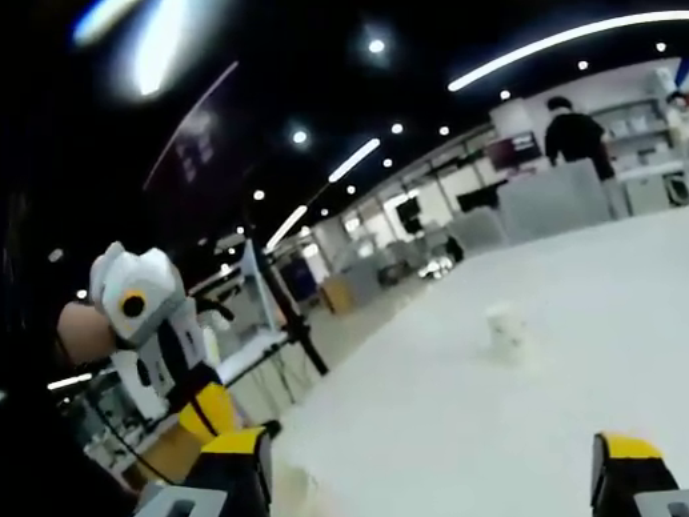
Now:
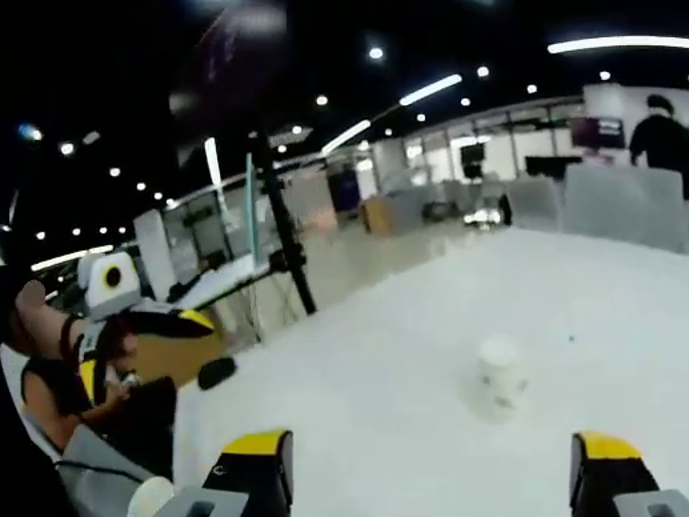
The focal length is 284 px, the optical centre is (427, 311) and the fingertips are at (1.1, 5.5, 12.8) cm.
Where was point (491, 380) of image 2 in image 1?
[501, 329]
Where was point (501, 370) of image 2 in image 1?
[507, 316]
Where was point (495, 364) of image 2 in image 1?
[500, 314]
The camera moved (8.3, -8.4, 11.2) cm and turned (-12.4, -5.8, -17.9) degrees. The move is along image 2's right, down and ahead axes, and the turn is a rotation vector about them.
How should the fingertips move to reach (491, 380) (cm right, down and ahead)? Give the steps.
Match in image 1: (501, 329)
Lens distortion: small
Corrected for the turn = (501, 329) rotated by (12.4, 5.8, 17.9) degrees = (533, 295)
Shift in y = 295 − 380 = -85 px
Pixels from centre = 295 − 311 = -16 px
Depth = (focal length × move down − pixels from centre × move ahead) / shift = (284 × (-8.4) − (-16) × 11.2) / (-85) = (-2385.6 − (-179.2)) / (-85) = -2206.4 / (-85) = 26.0 cm
Right of the camera ≈ 6.0 cm
Down from the camera ≈ 6.6 cm
From the fingertips = (right, down, depth) − fingertips = (6.0, 6.6, 26.0) − (1.1, 5.5, 12.8) = (4.9, 1.1, 13.2) cm
Between the fingers? no
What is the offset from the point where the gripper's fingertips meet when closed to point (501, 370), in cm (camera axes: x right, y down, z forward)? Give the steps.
Match in image 1: (507, 316)
Lens distortion: small
Corrected for the turn = (507, 316) rotated by (12.4, 5.8, 17.9) degrees = (544, 284)
Shift in y = 284 − 370 = -86 px
Pixels from centre = 284 − 311 = -27 px
Depth = (focal length × move down − pixels from centre × move ahead) / shift = (284 × (-8.4) − (-27) × 11.2) / (-86) = (-2385.6 − (-302.4)) / (-86) = -2083.2 / (-86) = 24.2 cm
Right of the camera ≈ 6.6 cm
Down from the camera ≈ 5.2 cm
From the fingertips = (right, down, depth) − fingertips = (6.6, 5.2, 24.2) − (1.1, 5.5, 12.8) = (5.5, -0.3, 11.4) cm
Between the fingers? no
